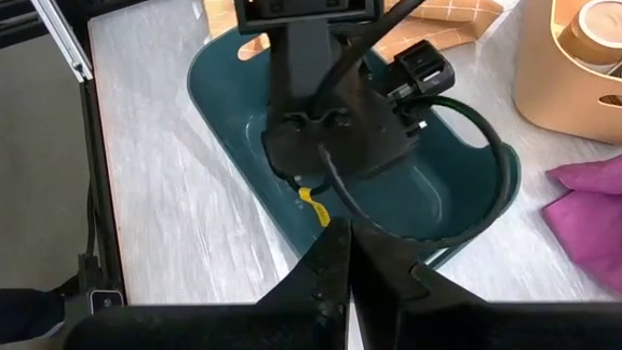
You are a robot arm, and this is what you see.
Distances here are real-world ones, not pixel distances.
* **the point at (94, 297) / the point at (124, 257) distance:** 0.066 meters
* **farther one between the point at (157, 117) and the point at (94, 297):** The point at (157, 117)
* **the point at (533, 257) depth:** 0.350 meters
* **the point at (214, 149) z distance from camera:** 0.422 meters
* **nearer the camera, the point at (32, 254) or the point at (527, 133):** The point at (527, 133)
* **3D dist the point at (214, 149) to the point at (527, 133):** 0.369 meters
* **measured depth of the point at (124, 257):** 0.386 meters
